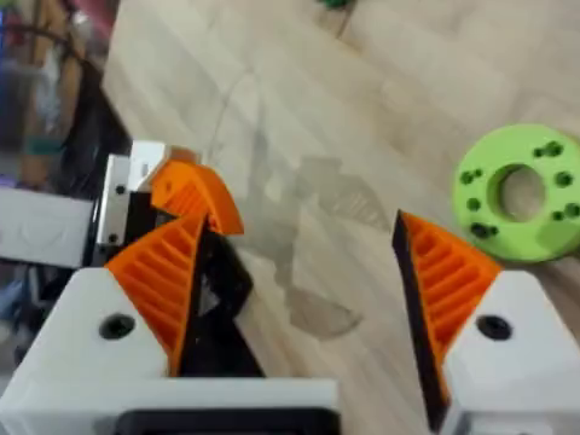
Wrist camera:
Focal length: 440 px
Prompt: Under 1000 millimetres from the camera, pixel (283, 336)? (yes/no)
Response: yes

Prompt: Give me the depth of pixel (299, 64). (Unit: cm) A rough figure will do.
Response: 46

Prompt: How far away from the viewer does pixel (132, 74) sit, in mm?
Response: 792

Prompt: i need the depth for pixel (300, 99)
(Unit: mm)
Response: 464

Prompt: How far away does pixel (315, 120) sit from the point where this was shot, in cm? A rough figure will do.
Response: 45

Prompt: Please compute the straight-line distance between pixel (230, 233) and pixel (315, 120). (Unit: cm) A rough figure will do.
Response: 20

